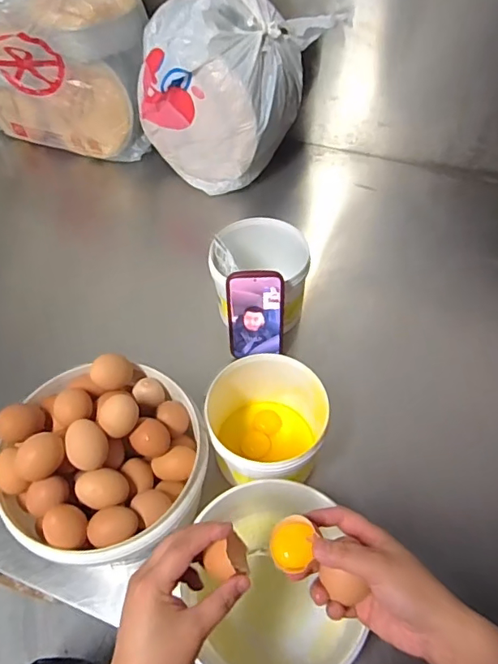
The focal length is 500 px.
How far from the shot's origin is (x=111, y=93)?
1.00 m

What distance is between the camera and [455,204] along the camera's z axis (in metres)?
1.02

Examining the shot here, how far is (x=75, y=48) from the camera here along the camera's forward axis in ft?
3.04

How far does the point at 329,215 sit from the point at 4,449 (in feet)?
2.46

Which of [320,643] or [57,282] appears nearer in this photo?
[320,643]

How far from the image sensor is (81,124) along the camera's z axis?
1.04 metres

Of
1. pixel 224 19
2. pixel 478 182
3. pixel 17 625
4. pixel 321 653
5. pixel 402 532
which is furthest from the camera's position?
pixel 17 625

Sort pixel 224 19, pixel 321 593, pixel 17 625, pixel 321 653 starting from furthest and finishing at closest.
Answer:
1. pixel 17 625
2. pixel 224 19
3. pixel 321 653
4. pixel 321 593

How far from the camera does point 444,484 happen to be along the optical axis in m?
0.68

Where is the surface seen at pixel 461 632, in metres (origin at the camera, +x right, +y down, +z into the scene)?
(0.151, 0.214, 0.356)

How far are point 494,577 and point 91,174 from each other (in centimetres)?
109.3

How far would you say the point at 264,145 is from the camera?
0.97 meters

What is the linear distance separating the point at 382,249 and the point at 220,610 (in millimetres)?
740

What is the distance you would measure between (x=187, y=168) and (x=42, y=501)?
712 mm

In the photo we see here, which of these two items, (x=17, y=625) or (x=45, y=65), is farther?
(x=17, y=625)

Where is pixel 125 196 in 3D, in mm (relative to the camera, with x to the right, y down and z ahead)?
(-289, -315, 1165)

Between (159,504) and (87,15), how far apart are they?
0.85 meters

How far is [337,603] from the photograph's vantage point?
0.39 m

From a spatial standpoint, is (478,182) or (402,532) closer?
(402,532)

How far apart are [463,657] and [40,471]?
422mm

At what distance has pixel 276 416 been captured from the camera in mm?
740

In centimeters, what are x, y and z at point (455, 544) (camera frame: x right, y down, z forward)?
(26.8, 27.6, 65.0)

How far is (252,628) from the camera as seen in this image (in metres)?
0.58
